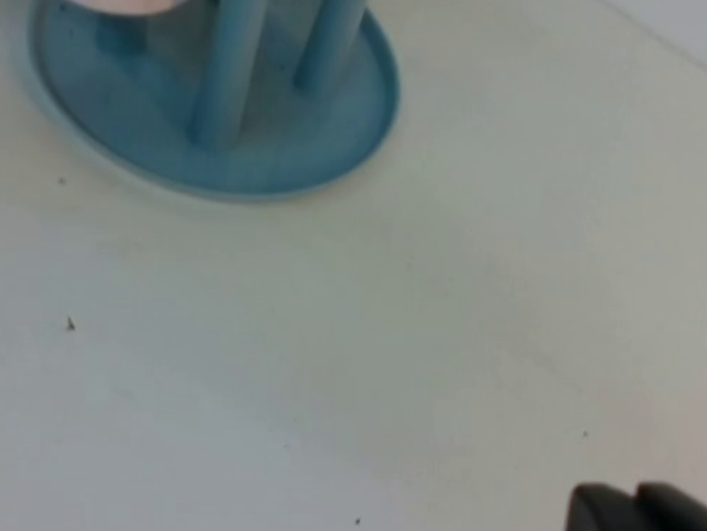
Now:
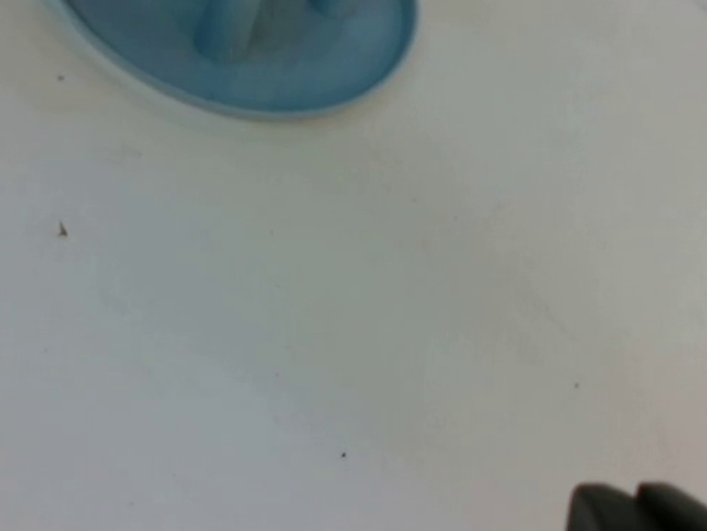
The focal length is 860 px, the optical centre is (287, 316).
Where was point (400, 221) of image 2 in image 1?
[399, 288]
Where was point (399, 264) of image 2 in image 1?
[401, 330]
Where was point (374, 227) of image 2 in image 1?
[374, 295]
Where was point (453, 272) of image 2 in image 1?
[455, 333]
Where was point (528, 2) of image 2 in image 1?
[507, 65]
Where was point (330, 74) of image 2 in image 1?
[320, 153]
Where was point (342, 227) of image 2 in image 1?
[342, 298]
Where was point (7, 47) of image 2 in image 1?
[10, 156]
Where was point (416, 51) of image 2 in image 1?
[401, 123]
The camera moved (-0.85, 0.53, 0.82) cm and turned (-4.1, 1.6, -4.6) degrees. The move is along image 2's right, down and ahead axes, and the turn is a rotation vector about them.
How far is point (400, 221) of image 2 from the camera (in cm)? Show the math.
Match in image 1: (399, 288)
Lens distortion: small
With the camera's turn undone = (399, 288) rotated by (4.1, -1.6, 4.6) degrees = (379, 235)
Disparity in x = 379 - 400 = -21 px
Pixels from centre = 379 - 287 = 92 px
Depth = (focal length * move right - pixels from centre * move ahead) / disparity = (860 * (-0.85) - 92 * 0.82) / (-21) = (-731 - 75.44) / (-21) = -806.44 / (-21) = 38.4 cm
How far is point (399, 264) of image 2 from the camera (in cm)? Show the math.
Match in image 1: (401, 330)
Lens distortion: small
With the camera's turn undone = (401, 330) rotated by (4.1, -1.6, 4.6) degrees = (378, 277)
Disparity in x = 378 - 399 = -21 px
Pixels from centre = 378 - 287 = 91 px
Depth = (focal length * move right - pixels from centre * move ahead) / disparity = (860 * (-0.85) - 91 * 0.82) / (-21) = (-731 - 74.62) / (-21) = -805.62 / (-21) = 38.4 cm
